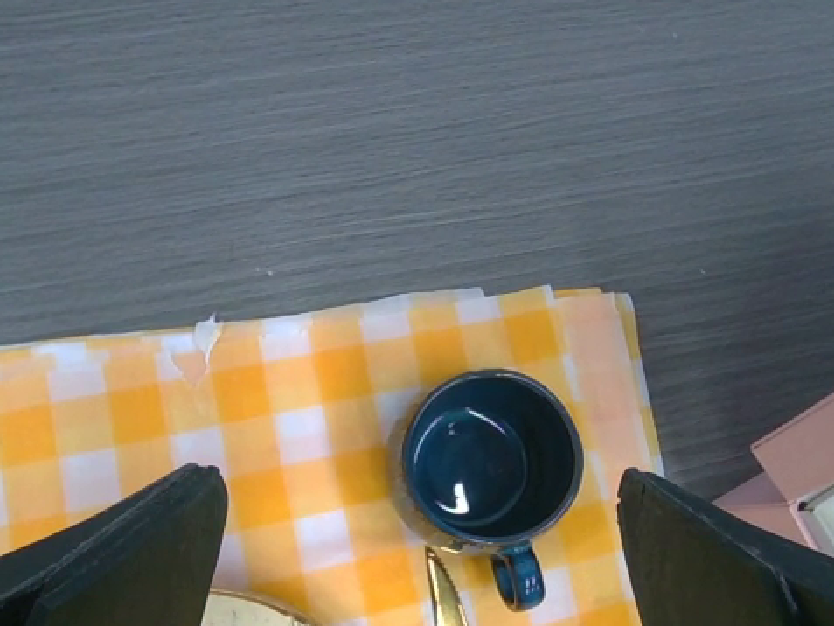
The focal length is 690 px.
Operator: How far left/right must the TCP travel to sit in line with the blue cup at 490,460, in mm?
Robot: right: 32
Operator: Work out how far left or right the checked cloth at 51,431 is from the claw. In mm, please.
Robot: left: 176
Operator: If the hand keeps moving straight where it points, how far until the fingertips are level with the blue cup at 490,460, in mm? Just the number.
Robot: 113
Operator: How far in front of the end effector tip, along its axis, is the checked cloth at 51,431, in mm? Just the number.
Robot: 113
